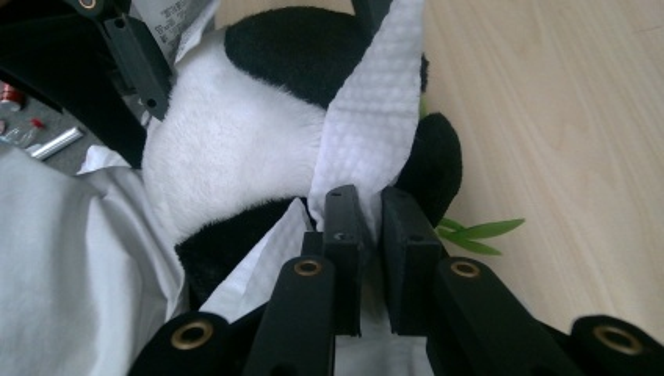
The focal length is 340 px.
Question: camera to point (x=616, y=144) distance pls
Use a full sentence.
Answer: The distance between the camera and point (x=616, y=144) comes out to 21.5 cm.

Question: Point (x=68, y=180) is it farther from camera than the white textured wipe at (x=368, y=127)?
Answer: Yes

Question: Answer this for the image: point (x=36, y=312) closer to the camera than point (x=335, y=201)?
Answer: No

Question: is point (x=450, y=47) more distant from the lens than point (x=144, y=61)
Answer: Yes

Question: What's the z-distance of point (x=614, y=204) from the camera? Tell me briefly.
Answer: The picture puts point (x=614, y=204) at a depth of 20.3 cm.

Question: What is the distance between point (x=450, y=47) and the white textured wipe at (x=368, y=127), measured point to point? Use a full sentence.
Answer: The Euclidean distance from point (x=450, y=47) to the white textured wipe at (x=368, y=127) measures 19.0 cm.

Question: What is the Euclidean distance between point (x=36, y=312) and point (x=614, y=204)? Tell me briefly.
Answer: The distance of point (x=36, y=312) from point (x=614, y=204) is about 41.2 cm.

